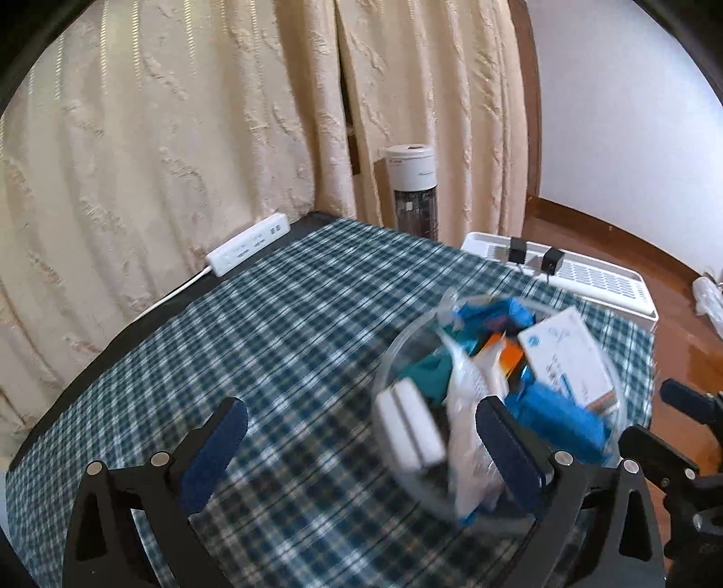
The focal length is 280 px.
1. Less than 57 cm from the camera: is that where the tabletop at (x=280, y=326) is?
yes
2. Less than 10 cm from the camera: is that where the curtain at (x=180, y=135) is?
no
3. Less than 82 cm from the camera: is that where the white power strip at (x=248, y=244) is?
yes
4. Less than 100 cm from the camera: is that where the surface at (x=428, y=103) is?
yes
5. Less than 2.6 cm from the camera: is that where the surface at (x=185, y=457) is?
no
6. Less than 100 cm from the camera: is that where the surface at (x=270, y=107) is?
yes
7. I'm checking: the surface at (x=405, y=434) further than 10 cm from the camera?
yes
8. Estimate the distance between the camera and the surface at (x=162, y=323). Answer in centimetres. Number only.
40.0
